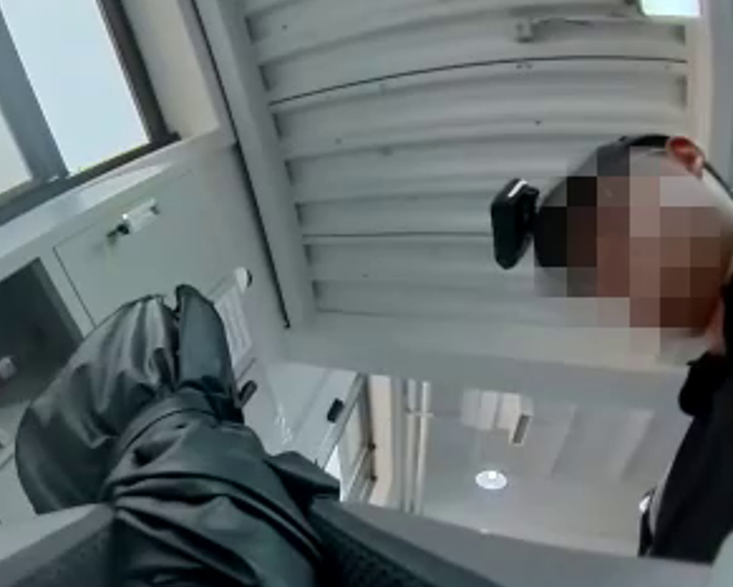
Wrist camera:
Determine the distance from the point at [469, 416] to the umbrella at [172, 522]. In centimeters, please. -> 520.6 centimeters
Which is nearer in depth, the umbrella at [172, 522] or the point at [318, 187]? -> the umbrella at [172, 522]
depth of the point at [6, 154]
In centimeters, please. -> 90.8 centimeters
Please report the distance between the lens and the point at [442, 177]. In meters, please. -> 1.859 meters
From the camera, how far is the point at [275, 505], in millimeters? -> 97 millimeters
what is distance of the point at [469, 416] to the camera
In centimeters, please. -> 488.3 centimeters
